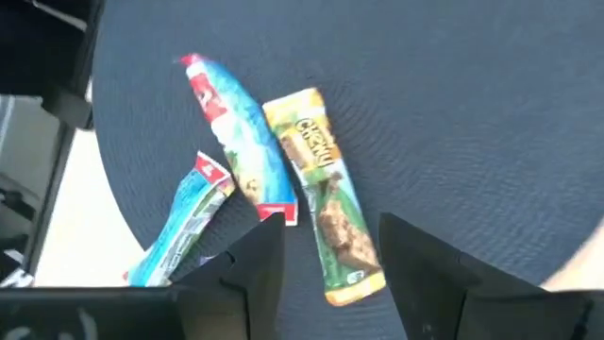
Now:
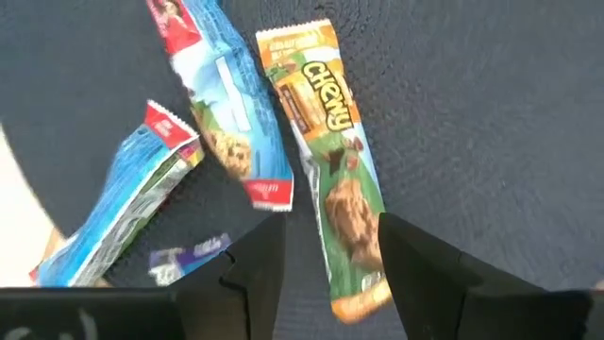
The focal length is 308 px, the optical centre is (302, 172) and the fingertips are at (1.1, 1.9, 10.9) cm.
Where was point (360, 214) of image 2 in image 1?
[342, 225]
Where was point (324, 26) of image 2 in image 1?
[311, 93]
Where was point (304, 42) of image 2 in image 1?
[297, 106]
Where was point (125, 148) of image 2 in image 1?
[183, 185]
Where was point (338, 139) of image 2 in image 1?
[323, 172]
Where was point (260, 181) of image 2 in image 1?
[270, 205]
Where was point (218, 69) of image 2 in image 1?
[241, 128]
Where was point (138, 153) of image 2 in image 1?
[191, 188]
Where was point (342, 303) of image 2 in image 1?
[334, 294]
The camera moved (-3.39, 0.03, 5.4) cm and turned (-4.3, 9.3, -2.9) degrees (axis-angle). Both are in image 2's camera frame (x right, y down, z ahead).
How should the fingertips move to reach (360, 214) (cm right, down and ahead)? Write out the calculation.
Same point in image 1: (342, 225)
Lens distortion: small
Corrected for the turn = (342, 225) rotated by (4.3, -9.3, 2.9) degrees = (290, 202)
Parallax in x = 290 - 360 = -70 px
Pixels from centre = 290 - 302 = -12 px
Depth = (focal length * move right - pixels from centre * move ahead) / parallax = (308 * (-3.39) - (-12) * 5.4) / (-70) = (-1044.12 - (-64.8)) / (-70) = -979.32 / (-70) = 14.0 cm
Right of the camera = (x - centre x) * depth / focal length = (360 - 302) * 14.0 / 308 = 2.6 cm
Down from the camera = (y - centre y) * depth / focal length = (214 - 172) * 14.0 / 308 = 1.9 cm
Offset = (right, down, depth) - fingertips = (2.6, 1.9, 14.0) - (1.1, 1.9, 10.9) = (1.5, 0.0, 3.1) cm
Would closing now pinch that exact spot? no
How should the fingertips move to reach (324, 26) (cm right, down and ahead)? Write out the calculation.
Same point in image 1: (311, 93)
Lens distortion: small
Corrected for the turn = (311, 93) rotated by (4.3, -9.3, 2.9) degrees = (265, 66)
Parallax in x = 265 - 324 = -59 px
Pixels from centre = 265 - 302 = -37 px
Depth = (focal length * move right - pixels from centre * move ahead) / parallax = (308 * (-3.39) - (-37) * 5.4) / (-59) = (-1044.12 - (-199.8)) / (-59) = -844.32 / (-59) = 14.3 cm
Right of the camera = (x - centre x) * depth / focal length = (324 - 302) * 14.3 / 308 = 1.0 cm
Down from the camera = (y - centre y) * depth / focal length = (26 - 172) * 14.3 / 308 = -6.8 cm
Offset = (right, down, depth) - fingertips = (1.0, -6.8, 14.3) - (1.1, 1.9, 10.9) = (-0.1, -8.7, 3.4) cm
Would closing now pinch that exact spot? no
